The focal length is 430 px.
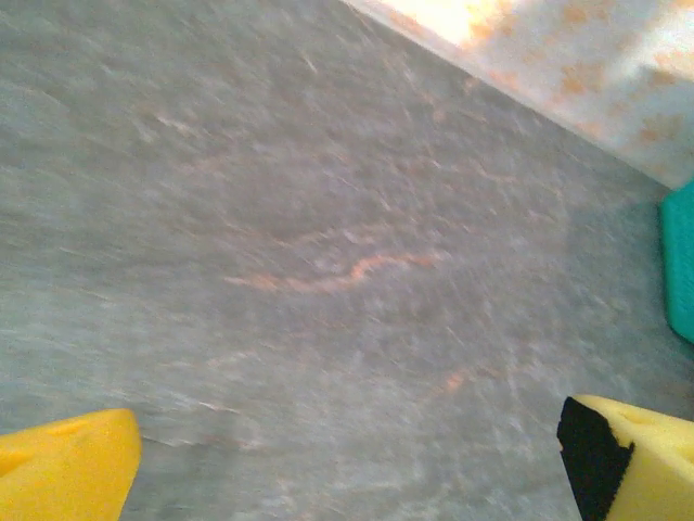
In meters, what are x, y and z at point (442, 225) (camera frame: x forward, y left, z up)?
(0.377, -0.089, 0.032)

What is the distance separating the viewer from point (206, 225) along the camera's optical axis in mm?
285

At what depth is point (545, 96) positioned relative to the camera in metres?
0.530

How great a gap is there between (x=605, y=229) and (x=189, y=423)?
0.477 metres

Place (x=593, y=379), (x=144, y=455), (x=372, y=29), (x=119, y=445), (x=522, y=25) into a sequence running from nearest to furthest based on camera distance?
1. (x=119, y=445)
2. (x=144, y=455)
3. (x=593, y=379)
4. (x=372, y=29)
5. (x=522, y=25)

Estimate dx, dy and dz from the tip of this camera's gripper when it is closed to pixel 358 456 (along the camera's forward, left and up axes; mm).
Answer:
(184, -10, -92)

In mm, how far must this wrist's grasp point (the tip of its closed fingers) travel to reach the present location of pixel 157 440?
184

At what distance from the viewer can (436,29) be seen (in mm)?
475

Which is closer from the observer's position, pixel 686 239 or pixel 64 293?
pixel 64 293

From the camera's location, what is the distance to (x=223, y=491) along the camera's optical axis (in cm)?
23.8

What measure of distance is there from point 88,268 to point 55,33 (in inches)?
6.64

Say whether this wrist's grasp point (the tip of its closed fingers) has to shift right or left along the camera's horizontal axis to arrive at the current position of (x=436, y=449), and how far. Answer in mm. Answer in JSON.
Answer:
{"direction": "right", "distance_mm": 66}

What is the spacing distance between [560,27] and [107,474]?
550mm

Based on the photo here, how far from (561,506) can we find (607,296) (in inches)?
8.65

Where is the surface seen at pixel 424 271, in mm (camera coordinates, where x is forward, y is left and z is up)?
(351, -68, -9)

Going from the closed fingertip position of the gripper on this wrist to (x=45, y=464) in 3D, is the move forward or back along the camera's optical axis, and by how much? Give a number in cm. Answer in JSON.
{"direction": "back", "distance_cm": 2.6}

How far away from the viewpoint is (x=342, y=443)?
27.6 cm

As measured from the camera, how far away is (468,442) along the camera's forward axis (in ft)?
1.035

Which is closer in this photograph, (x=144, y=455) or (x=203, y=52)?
(x=144, y=455)

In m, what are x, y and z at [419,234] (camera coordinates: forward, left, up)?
(0.361, -0.065, 0.022)

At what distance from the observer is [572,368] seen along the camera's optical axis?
1.270 feet

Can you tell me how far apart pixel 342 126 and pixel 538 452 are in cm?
31.3

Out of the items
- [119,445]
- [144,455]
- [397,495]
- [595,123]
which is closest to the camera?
[119,445]

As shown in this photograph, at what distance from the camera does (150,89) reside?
0.300m

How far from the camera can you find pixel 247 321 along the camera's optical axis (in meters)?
0.276

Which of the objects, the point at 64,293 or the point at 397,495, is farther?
the point at 397,495

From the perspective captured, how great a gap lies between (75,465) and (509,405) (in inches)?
13.16
